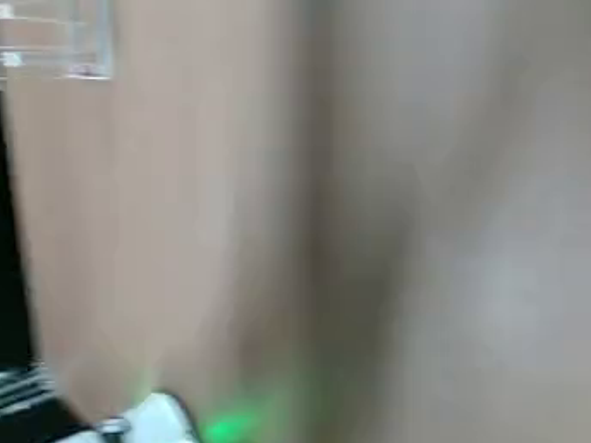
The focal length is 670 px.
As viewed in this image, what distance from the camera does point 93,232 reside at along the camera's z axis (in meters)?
1.19

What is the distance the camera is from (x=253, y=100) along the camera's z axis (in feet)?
2.64

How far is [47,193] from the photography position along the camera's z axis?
1311 millimetres

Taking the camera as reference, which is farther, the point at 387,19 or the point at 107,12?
the point at 107,12

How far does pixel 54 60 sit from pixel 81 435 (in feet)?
2.12

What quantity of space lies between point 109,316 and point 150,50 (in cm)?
51.6

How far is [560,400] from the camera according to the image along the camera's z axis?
23.14 inches

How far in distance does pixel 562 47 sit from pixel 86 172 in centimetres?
86.3

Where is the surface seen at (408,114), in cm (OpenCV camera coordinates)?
(10.7, -10.3, 64.6)

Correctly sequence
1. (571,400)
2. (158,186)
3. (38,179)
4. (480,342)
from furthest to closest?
(38,179), (158,186), (480,342), (571,400)

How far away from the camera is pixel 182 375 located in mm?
1056

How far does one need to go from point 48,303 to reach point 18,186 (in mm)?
263

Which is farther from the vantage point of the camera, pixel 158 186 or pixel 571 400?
pixel 158 186

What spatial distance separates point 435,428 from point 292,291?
0.23 meters

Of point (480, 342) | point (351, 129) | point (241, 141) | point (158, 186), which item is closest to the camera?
point (480, 342)

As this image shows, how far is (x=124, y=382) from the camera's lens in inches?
48.13

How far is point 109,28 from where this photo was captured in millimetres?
1010

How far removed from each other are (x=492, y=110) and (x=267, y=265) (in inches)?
14.50

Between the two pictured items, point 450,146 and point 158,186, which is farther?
point 158,186

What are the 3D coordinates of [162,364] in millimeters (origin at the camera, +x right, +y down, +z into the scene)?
(-223, 239, 1097)

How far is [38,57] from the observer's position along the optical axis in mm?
1203

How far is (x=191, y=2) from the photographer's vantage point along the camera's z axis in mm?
854

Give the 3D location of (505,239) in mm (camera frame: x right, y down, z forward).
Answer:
(185, 16, 596)
